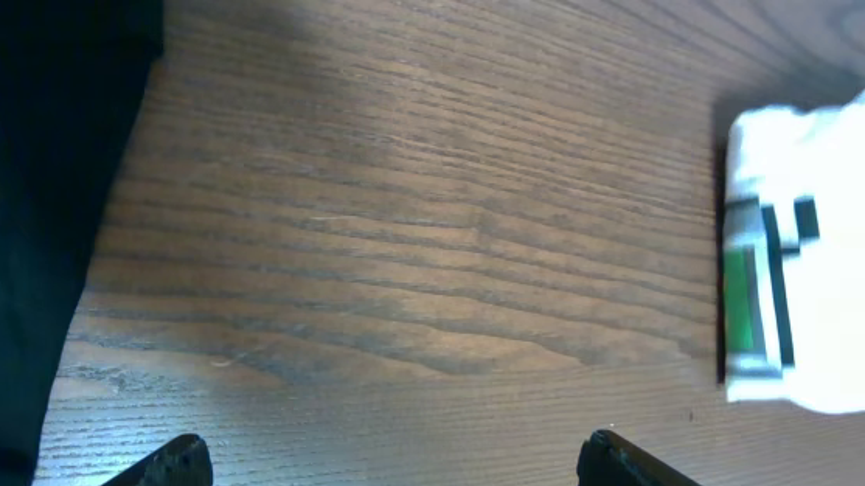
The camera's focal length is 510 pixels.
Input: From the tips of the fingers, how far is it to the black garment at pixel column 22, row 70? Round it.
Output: 17 cm in a straight line.
